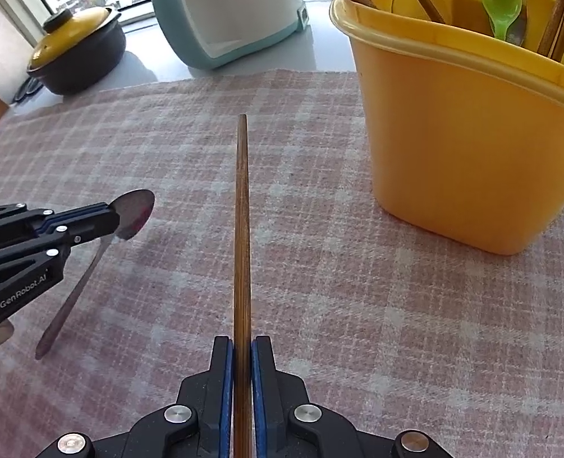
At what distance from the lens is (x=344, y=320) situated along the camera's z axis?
0.632 ft

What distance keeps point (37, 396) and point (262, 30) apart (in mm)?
412

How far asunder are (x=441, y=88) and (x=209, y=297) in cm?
17.8

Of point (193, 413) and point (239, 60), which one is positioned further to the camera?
point (239, 60)

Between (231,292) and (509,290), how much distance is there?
179 mm

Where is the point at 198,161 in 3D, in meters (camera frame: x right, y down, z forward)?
(-0.069, -0.058, 0.282)

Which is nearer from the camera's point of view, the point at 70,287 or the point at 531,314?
the point at 531,314

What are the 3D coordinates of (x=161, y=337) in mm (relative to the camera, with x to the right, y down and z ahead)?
(-78, 71, 208)

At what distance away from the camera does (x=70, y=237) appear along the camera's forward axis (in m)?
0.186

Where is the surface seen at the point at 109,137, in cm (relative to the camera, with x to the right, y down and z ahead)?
(-18.6, -10.5, 33.6)

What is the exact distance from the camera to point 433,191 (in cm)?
17.1

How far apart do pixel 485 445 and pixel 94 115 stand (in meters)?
0.492

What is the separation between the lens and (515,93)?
0.093 metres

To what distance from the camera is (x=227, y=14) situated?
0.992 feet

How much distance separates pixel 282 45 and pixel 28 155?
0.362 m

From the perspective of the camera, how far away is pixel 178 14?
0.264m

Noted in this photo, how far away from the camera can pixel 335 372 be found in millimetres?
178

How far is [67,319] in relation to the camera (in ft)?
0.752

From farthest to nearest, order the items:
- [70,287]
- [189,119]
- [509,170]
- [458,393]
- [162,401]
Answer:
1. [189,119]
2. [70,287]
3. [162,401]
4. [458,393]
5. [509,170]

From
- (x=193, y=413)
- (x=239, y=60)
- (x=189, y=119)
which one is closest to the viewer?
(x=193, y=413)

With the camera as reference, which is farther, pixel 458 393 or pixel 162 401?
pixel 162 401

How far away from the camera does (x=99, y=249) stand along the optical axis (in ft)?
0.840

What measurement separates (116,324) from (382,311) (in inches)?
7.07
